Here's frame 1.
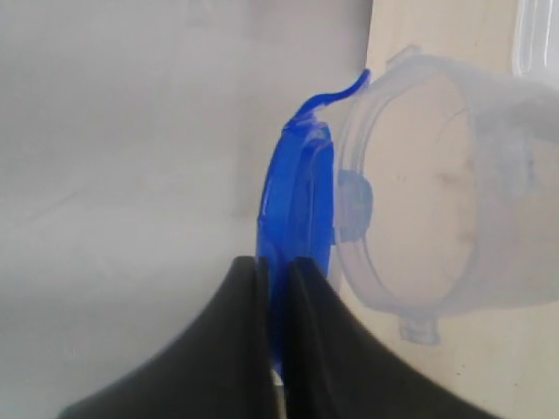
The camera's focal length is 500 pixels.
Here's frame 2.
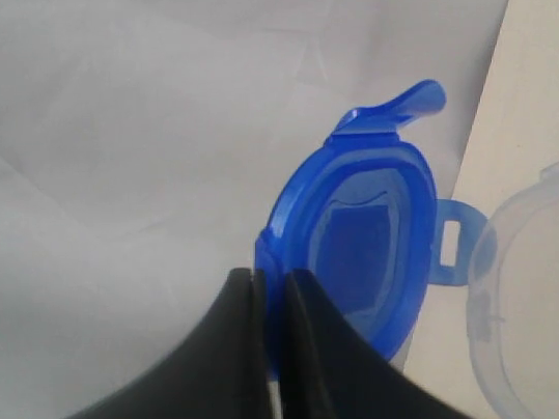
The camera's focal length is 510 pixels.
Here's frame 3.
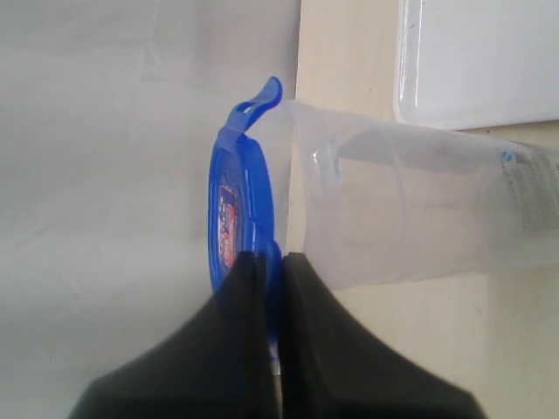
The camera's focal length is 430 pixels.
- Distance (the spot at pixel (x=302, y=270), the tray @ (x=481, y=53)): 243 millimeters
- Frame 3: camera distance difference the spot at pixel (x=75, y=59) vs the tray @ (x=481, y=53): 177 millimeters
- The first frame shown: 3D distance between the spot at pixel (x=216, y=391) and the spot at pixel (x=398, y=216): 397 millimeters
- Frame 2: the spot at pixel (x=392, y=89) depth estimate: 499 millimeters
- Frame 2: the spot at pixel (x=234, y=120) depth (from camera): 472 millimeters
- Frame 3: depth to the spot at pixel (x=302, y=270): 104 millimeters
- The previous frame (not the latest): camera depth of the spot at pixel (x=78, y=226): 454 millimeters
